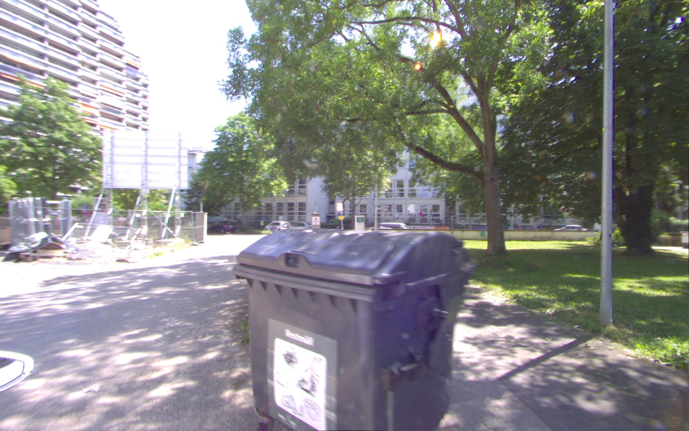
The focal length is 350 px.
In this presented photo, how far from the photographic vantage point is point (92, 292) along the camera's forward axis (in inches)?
303

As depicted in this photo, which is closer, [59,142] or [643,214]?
[643,214]

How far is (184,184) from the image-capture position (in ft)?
74.1

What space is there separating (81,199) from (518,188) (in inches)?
1964

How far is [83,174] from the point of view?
25.7m

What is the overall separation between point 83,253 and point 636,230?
74.1 feet

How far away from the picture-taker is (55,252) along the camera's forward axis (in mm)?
13849

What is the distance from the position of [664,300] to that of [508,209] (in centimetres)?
886

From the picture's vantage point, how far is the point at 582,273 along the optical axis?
8888 mm

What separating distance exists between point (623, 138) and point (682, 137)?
283 inches

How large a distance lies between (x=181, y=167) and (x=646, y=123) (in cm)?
2319

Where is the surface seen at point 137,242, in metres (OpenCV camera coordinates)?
(-11.92, 1.11, 20.26)

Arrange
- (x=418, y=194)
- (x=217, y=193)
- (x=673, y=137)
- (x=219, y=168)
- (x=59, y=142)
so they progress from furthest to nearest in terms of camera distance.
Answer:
(x=418, y=194) → (x=217, y=193) → (x=219, y=168) → (x=59, y=142) → (x=673, y=137)

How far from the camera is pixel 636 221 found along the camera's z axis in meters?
13.8

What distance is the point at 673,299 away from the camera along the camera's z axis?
5901mm

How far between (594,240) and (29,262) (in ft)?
95.5

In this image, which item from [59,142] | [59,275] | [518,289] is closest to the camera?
[518,289]

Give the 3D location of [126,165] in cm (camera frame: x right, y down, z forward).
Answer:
(-1373, -340, 2214)

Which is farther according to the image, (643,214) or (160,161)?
(160,161)

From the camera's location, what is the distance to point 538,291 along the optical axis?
256 inches

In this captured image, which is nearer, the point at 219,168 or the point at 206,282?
the point at 206,282

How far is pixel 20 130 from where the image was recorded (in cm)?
2324

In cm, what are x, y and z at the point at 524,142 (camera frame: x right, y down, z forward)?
(760, -323, 1490)
